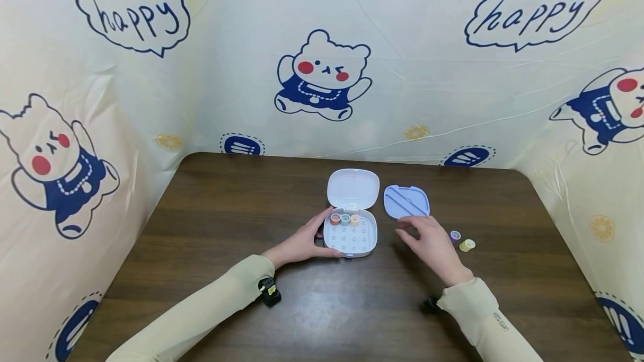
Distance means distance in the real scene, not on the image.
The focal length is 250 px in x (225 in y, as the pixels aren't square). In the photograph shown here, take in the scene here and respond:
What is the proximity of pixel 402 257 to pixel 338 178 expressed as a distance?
0.818ft

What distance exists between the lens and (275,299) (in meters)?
0.487

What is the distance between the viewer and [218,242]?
0.575 metres

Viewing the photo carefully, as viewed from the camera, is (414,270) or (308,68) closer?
(308,68)

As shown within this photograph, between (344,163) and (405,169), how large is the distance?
191mm

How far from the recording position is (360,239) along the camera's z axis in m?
0.572

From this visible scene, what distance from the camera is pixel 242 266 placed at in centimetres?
43.8

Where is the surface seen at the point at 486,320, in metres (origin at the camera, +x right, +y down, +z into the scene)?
(0.255, 0.241, 0.373)

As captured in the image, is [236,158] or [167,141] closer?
[167,141]

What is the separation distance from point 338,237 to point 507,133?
50.7 cm

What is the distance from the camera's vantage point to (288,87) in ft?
1.707

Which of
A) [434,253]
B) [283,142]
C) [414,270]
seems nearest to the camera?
[434,253]

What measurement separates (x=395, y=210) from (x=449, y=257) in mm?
211

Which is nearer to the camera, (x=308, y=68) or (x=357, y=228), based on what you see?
(x=308, y=68)

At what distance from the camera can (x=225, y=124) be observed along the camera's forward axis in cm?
65.9

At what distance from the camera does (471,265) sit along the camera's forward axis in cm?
54.3

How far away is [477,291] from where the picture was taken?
15.49 inches

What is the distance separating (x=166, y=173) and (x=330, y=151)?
45.9cm

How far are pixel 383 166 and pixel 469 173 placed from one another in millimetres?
273

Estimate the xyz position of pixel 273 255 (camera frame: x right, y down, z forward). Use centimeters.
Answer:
(-9.0, 15.5, 47.0)

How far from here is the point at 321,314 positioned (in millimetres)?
477

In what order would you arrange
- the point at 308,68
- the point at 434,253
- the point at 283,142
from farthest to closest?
the point at 283,142 > the point at 308,68 > the point at 434,253

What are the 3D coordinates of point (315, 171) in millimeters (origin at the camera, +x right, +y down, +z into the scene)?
(-17, -32, 729)
